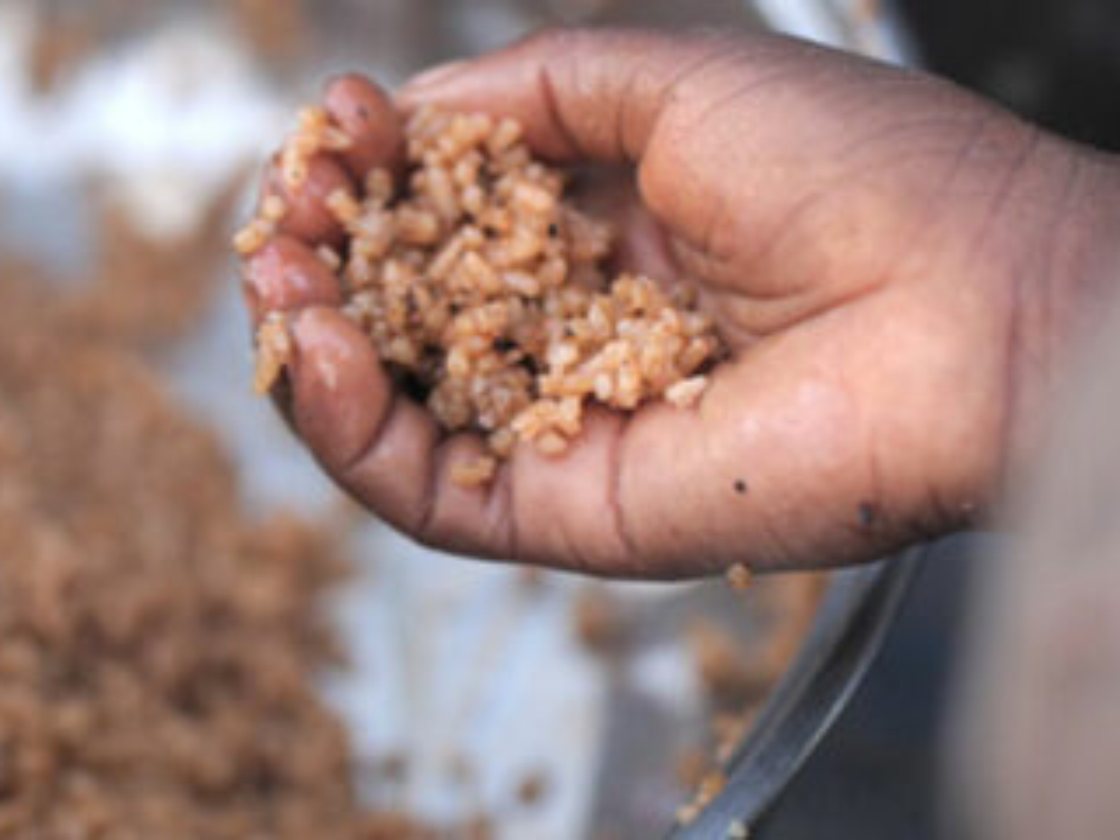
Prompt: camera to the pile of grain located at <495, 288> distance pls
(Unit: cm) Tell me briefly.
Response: Maybe 43.1 centimeters.

